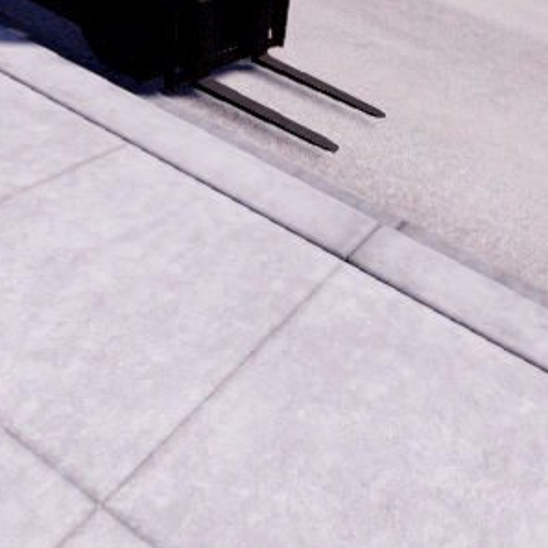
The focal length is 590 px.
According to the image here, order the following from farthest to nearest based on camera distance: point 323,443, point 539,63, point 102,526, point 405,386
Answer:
point 539,63 → point 405,386 → point 323,443 → point 102,526

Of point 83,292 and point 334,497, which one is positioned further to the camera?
point 83,292

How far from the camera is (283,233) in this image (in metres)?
2.64

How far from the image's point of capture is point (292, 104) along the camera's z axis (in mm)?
4025

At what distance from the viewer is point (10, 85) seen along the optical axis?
129 inches

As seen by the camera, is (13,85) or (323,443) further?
(13,85)

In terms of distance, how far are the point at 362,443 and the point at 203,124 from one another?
2.27m

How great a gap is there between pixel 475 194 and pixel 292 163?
115 centimetres

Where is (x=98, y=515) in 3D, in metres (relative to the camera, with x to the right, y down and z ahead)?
(-0.43, 0.61, 1.78)

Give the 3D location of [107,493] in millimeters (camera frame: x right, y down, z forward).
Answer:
(-419, 571, 1817)

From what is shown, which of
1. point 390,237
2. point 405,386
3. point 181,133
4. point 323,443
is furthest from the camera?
point 181,133

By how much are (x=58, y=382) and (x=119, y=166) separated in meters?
1.16

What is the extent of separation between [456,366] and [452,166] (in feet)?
6.17

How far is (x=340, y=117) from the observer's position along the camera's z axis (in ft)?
13.0

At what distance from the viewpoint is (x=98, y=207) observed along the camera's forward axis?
2650 mm

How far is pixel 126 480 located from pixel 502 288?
63.0 inches

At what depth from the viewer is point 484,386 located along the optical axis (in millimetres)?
2141

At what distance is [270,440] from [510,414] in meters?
0.84

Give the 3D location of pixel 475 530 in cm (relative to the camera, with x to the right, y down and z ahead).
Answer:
(61, 74, 178)

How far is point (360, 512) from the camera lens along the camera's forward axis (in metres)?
1.81

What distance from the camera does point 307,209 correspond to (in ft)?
8.99

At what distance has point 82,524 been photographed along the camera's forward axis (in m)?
1.76
